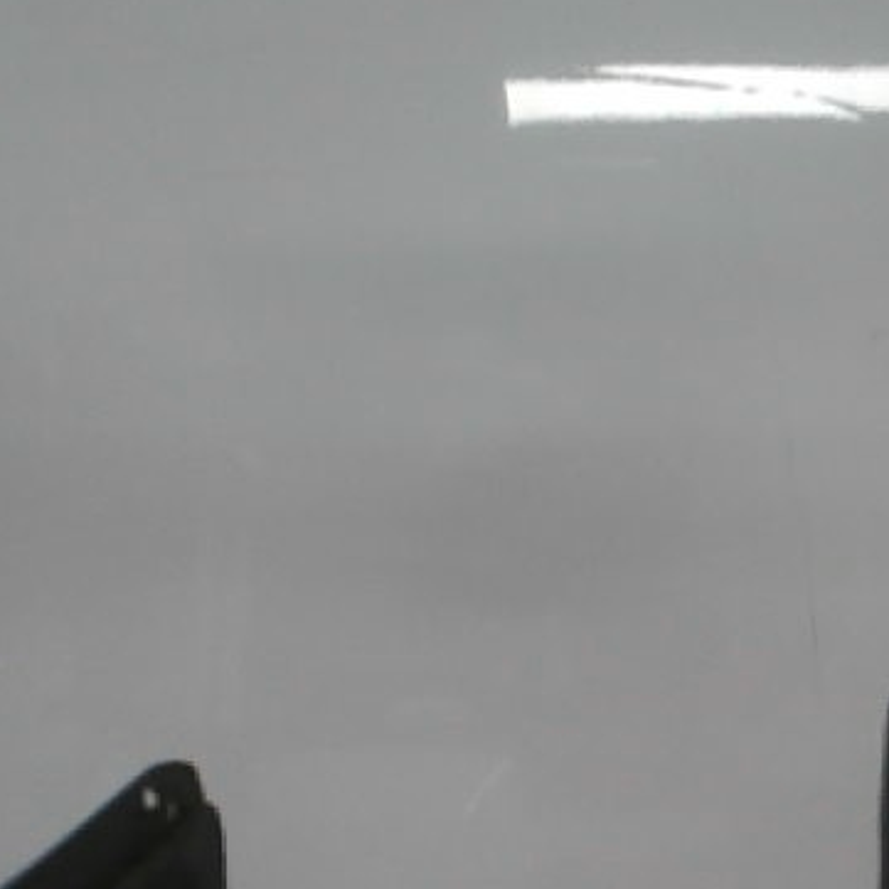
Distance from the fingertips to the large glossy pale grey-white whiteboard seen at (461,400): 26.6 cm.
